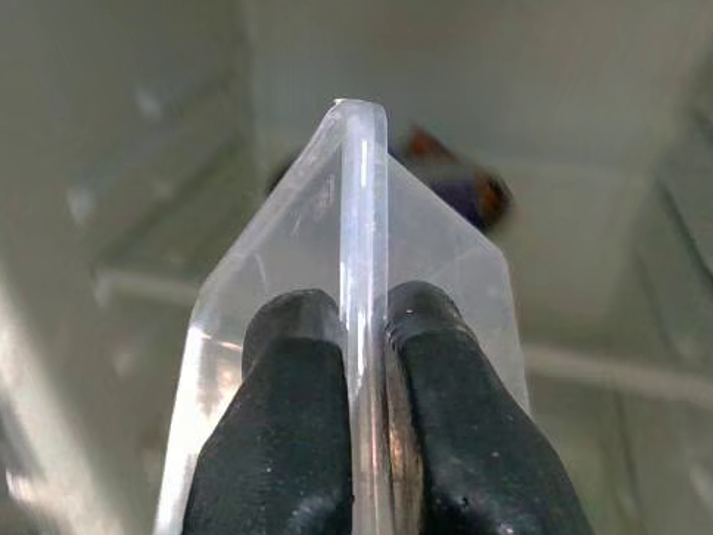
Query: Next, the distance between the surface at 178,179 and the surface at 704,473. In centimeters, please.
Result: ~40.6cm
Query: If you measured straight from the surface at 5,360 to the surface at 46,478 with a ruler, what would you get (centimeters)?
Result: ~9.4cm
Query: What depth would a depth sensor at the camera report for the surface at 688,488 (centimeters)?
Result: ~40.9cm
Query: The surface at 46,478 is how far from the camera (centimeters)?
Result: ~34.6cm
Query: Quick one: depth of the surface at 78,304 (centimeters)?
Result: ~34.6cm
Query: Farther one, the surface at 704,473 or the surface at 320,376?
Result: the surface at 704,473
